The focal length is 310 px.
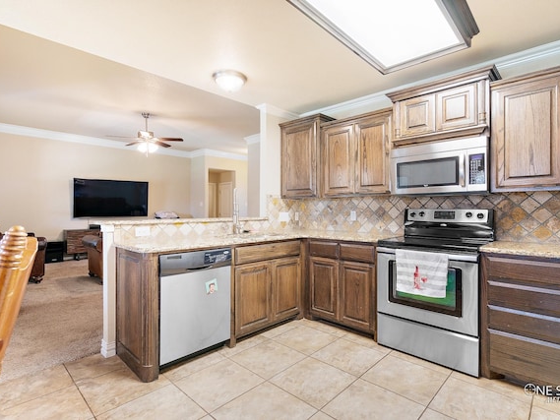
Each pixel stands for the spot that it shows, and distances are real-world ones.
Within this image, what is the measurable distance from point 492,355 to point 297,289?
5.67 ft

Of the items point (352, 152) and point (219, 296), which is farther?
point (352, 152)

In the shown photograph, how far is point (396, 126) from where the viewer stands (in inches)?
111

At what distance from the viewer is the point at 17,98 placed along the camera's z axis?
459cm

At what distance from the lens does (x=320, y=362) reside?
2366 mm

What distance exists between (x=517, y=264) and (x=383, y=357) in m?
1.19

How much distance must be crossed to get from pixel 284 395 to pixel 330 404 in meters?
0.29

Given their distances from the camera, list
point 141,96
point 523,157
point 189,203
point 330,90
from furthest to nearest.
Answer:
1. point 189,203
2. point 141,96
3. point 330,90
4. point 523,157

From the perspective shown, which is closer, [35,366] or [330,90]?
[35,366]

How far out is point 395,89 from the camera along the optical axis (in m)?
3.22

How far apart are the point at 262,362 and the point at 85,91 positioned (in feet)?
13.6

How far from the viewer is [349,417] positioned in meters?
1.76

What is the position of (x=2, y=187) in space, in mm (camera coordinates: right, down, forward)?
(-5422, -445, 6174)

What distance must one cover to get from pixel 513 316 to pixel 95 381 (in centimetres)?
286

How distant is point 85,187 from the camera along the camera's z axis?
702 cm

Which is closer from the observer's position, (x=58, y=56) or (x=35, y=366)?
(x=35, y=366)

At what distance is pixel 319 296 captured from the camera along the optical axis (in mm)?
3150

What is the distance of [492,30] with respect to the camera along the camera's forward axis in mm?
2166

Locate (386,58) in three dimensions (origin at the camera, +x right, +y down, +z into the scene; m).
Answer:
(0.77, -1.10, 2.22)

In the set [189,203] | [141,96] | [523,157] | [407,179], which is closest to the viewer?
[523,157]

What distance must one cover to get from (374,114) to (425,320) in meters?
1.96

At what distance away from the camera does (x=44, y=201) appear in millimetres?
6618

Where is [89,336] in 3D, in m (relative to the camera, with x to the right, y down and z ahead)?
(-1.75, 1.16, 2.87)
